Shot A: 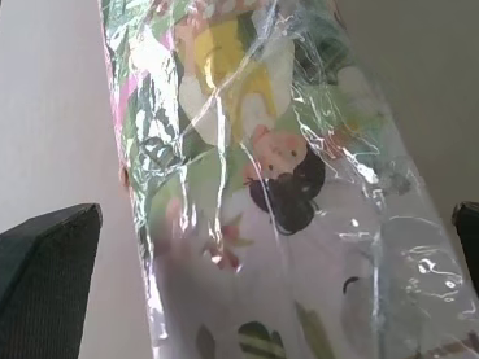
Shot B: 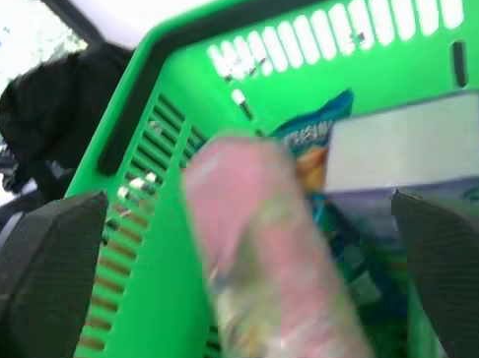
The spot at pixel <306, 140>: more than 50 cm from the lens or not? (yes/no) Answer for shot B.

No.

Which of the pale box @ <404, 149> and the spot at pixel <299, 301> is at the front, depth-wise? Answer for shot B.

spot at pixel <299, 301>

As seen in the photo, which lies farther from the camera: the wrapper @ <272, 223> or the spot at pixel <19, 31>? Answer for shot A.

spot at pixel <19, 31>

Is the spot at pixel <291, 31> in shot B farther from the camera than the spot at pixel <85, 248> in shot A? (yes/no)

Yes.

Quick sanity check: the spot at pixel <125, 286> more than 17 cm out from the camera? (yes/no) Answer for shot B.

Yes.

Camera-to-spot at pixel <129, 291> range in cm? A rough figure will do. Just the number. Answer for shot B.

23

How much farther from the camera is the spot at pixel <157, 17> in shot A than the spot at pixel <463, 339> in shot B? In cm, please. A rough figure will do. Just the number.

3

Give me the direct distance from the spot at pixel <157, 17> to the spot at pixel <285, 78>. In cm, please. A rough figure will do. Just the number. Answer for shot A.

4

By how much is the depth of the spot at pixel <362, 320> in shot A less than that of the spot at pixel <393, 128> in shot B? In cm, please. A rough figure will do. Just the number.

15

